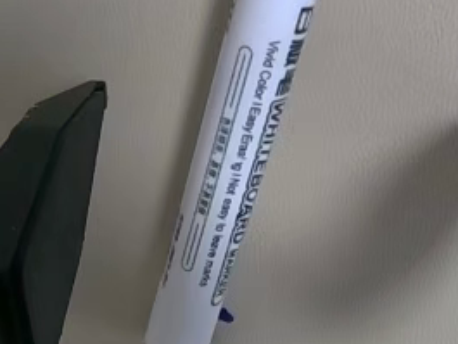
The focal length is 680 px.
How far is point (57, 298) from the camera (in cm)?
9.7
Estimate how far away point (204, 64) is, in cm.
13.2
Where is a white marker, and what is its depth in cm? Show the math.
Location: (244, 140)
Edges: (203, 118), (275, 137)
Size in pixels = √((275 − 203)² + (137 − 118)²) = 74 px
Physical size ≈ 1.4 cm
Depth = focal length × physical size / size in pixels = 680 × 1.4 / 74 = 12.9 cm
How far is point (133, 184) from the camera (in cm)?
14.4
